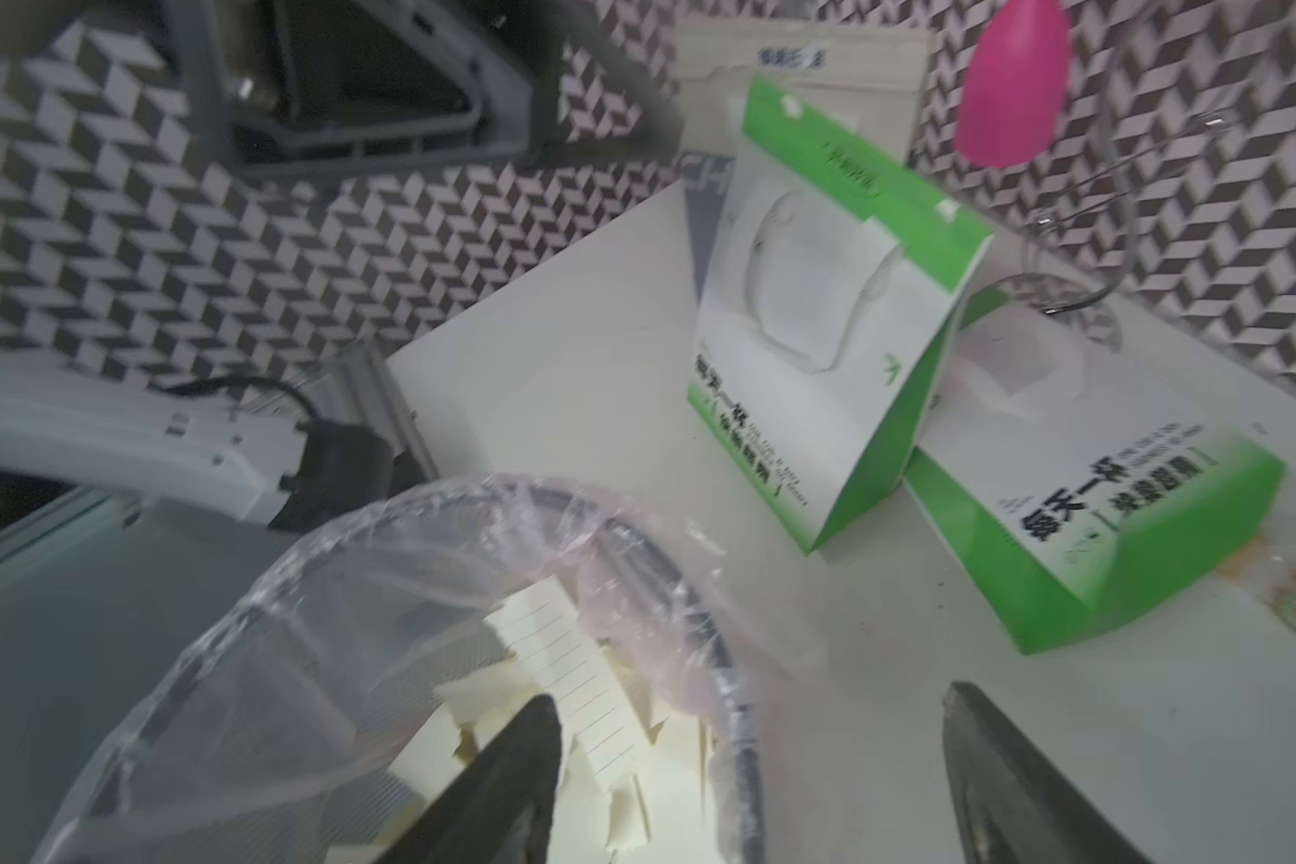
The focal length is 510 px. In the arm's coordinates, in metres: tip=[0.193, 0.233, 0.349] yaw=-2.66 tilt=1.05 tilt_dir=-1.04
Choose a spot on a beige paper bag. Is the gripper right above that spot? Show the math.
Beige paper bag: at (797, 58)
Where the gripper would land: (761, 769)
Error right in the image ≈ 0.048 m
Error up in the image ≈ 0.386 m
Image right, in the arm's axes = (cos(yaw), sin(yaw)) = (cos(-2.66), sin(-2.66)) = (-0.886, -0.463)
Image up, in the arm's axes = (-sin(yaw), cos(yaw)) = (0.463, -0.886)
Move = error right × image right + error up × image up = 0.048 × (-0.886, -0.463) + 0.386 × (0.463, -0.886) = (0.136, -0.364) m
New position = tip + move = (0.193, 0.233) + (0.136, -0.364) = (0.329, -0.131) m
Distance to move = √(0.136² + (-0.364)²) = 0.389 m
Lined up (within 0.02 m)? 0.389 ≥ 0.02, so no
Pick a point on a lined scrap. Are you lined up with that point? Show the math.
Lined scrap: at (579, 664)
Where the gripper would land: (761, 769)
Error right in the image ≈ -0.093 m
Error up in the image ≈ 0.041 m
Image right, in the arm's axes = (cos(yaw), sin(yaw)) = (cos(-2.66), sin(-2.66)) = (-0.886, -0.463)
Image up, in the arm's axes = (-sin(yaw), cos(yaw)) = (0.463, -0.886)
Move = error right × image right + error up × image up = -0.093 × (-0.886, -0.463) + 0.041 × (0.463, -0.886) = (0.101, 0.007) m
New position = tip + move = (0.193, 0.233) + (0.101, 0.007) = (0.294, 0.240) m
Distance to move = √(0.101² + 0.007²) = 0.101 m
Lined up (within 0.02 m)? 0.101 ≥ 0.02, so no
